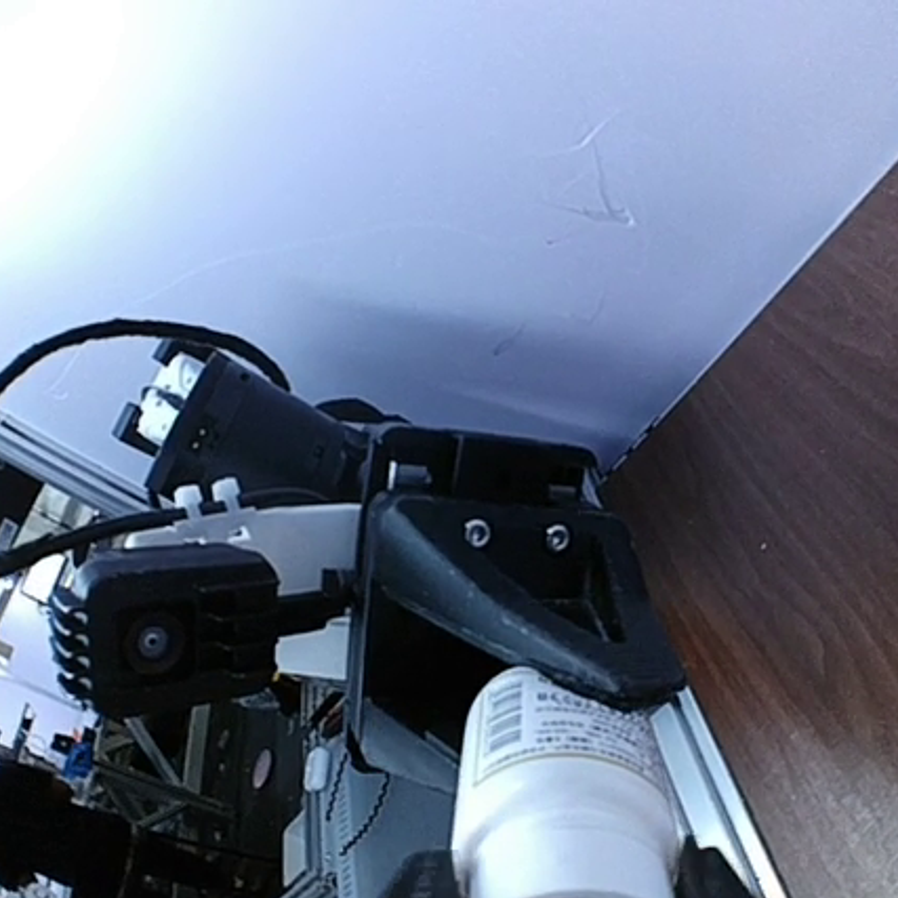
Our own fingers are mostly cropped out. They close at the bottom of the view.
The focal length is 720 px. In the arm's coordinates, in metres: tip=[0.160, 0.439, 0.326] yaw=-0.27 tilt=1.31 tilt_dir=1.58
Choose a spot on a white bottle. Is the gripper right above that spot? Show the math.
White bottle: pixel (566, 835)
Where the gripper would land: (565, 881)
Gap right in the picture ≈ 0.011 m
Gap up in the picture ≈ 0.003 m
Picture right, in the arm's axes = (cos(yaw), sin(yaw)) = (cos(-0.27), sin(-0.27)) = (0.964, -0.267)
Picture up, in the arm's axes = (-sin(yaw), cos(yaw)) = (0.267, 0.964)
Move = gap right × picture right + gap up × picture up = 0.011 × (0.964, -0.267) + 0.003 × (0.267, 0.964) = (0.011, 0.000) m
New position = tip + move = (0.160, 0.439) + (0.011, 0.000) = (0.171, 0.439) m
Distance to move = √(0.011² + 0.000²) = 0.011 m
Lined up (within 0.02 m)? 0.011 < 0.02, so yes
